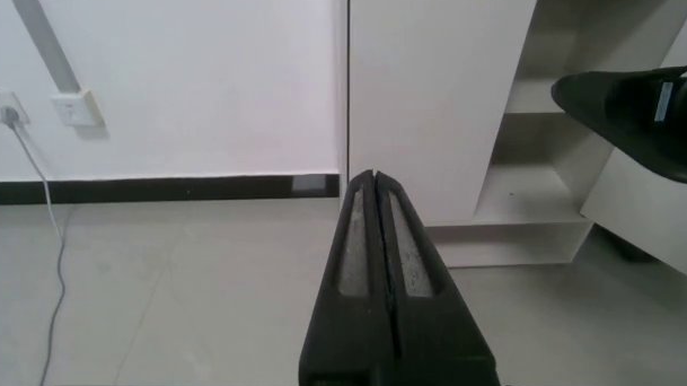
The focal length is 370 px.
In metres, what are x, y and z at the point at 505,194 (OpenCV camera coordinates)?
(0.317, 0.004, 0.716)

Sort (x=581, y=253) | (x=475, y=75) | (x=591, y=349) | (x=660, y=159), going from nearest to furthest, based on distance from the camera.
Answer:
1. (x=660, y=159)
2. (x=475, y=75)
3. (x=591, y=349)
4. (x=581, y=253)

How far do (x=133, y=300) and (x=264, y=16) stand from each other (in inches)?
22.53

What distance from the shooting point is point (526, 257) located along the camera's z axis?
767 mm

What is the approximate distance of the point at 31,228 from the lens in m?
0.791

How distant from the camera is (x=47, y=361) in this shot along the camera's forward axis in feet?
1.917

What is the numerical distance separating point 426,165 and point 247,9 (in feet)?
1.365

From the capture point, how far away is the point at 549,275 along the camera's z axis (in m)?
0.744

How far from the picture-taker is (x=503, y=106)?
0.518 meters

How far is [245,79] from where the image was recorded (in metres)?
0.714

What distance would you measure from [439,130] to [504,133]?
1.117 ft

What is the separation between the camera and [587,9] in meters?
0.643

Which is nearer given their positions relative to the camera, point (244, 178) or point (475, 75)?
point (475, 75)

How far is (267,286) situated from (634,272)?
758 millimetres

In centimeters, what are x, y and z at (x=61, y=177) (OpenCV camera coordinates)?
(-63.6, -3.4, 81.0)

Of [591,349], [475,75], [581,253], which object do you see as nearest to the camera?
[475,75]

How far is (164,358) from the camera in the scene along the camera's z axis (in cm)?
59.2

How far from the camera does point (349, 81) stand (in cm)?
48.0

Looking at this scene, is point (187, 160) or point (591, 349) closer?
point (591, 349)

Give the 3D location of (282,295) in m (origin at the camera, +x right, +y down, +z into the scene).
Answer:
(-0.117, 0.194, 0.686)

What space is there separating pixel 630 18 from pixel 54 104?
101.0 cm

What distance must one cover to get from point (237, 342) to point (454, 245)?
0.457m

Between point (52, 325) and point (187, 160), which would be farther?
point (187, 160)
